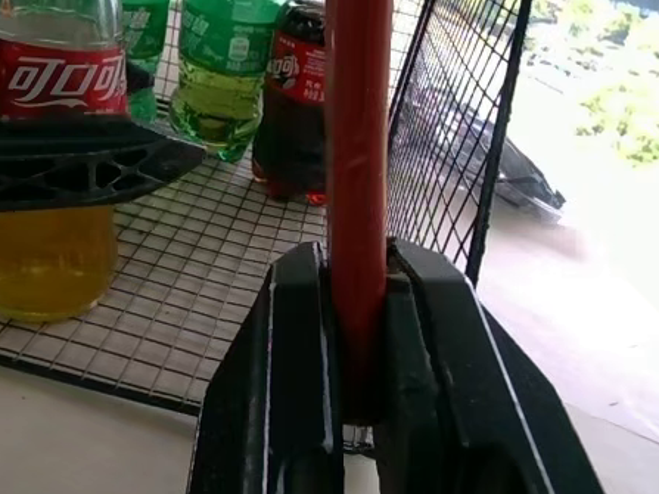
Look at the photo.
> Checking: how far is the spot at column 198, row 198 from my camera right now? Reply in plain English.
The spot at column 198, row 198 is at a depth of 33.6 cm.
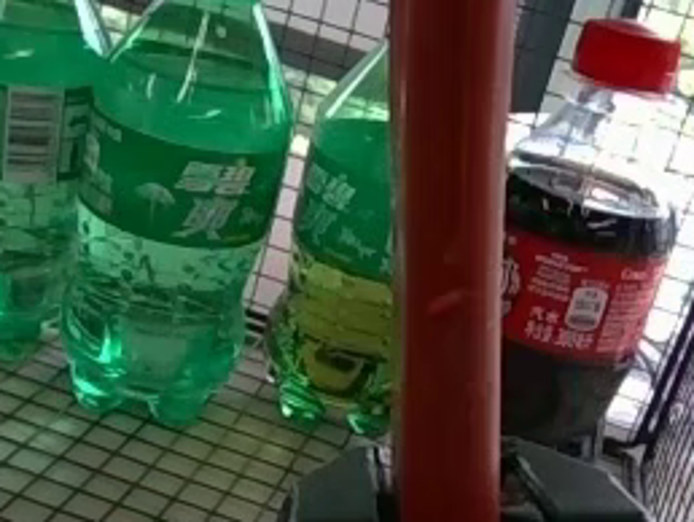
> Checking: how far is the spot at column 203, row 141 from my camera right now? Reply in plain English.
The spot at column 203, row 141 is at a depth of 30.9 cm.
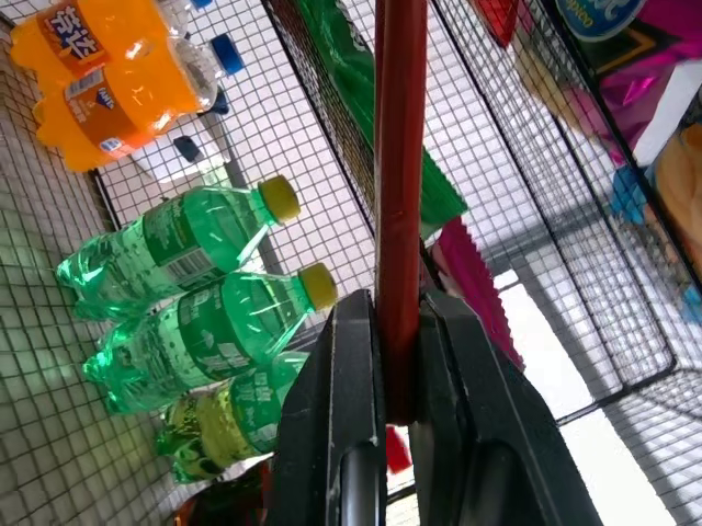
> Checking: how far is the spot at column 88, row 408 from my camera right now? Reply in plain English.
The spot at column 88, row 408 is at a depth of 25.2 cm.
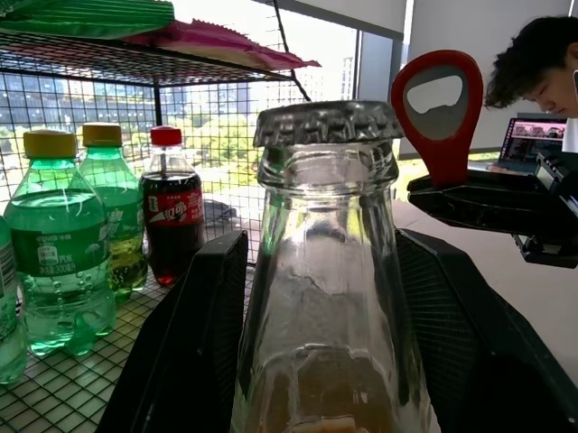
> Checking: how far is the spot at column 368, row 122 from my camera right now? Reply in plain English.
The spot at column 368, row 122 is at a depth of 7.8 cm.
